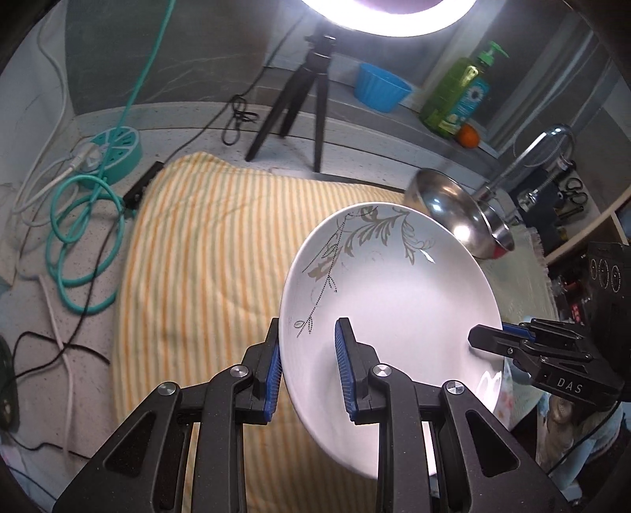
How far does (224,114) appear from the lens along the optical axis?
327 mm

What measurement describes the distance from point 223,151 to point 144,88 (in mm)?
193

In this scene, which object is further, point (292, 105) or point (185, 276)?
point (292, 105)

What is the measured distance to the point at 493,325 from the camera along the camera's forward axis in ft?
0.500

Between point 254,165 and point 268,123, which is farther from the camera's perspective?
point 254,165

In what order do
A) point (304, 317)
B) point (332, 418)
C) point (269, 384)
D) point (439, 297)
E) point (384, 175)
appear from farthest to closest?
1. point (384, 175)
2. point (439, 297)
3. point (304, 317)
4. point (332, 418)
5. point (269, 384)

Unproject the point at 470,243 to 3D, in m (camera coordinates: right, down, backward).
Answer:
(0.227, -0.027, -0.292)

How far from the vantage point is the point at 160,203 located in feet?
0.698

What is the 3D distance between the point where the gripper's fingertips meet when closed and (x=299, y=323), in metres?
0.007

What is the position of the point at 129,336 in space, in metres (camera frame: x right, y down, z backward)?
(-0.151, 0.061, -0.153)

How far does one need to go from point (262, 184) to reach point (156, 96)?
264 millimetres

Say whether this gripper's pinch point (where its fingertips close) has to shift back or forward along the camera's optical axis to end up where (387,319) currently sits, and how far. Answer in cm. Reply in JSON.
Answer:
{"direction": "forward", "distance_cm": 2.9}

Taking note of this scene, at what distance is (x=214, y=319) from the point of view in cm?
18.8

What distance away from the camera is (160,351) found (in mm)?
161

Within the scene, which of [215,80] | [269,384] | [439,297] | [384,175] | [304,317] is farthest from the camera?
[384,175]

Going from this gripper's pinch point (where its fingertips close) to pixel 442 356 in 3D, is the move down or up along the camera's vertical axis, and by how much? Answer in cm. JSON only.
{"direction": "down", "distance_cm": 3.6}

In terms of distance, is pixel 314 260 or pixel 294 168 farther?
pixel 294 168

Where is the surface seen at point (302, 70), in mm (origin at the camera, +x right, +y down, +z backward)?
(-11, -229, -223)

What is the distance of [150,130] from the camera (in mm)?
304

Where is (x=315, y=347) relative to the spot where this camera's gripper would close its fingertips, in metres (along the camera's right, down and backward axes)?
(0.002, 0.012, 0.002)

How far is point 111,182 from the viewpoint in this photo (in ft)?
0.767

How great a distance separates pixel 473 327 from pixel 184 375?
0.776ft

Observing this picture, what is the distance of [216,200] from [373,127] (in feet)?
1.096

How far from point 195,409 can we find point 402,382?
0.069 meters

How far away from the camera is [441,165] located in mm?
489

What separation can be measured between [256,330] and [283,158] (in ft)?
0.898

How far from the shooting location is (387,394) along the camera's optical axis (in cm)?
6.7
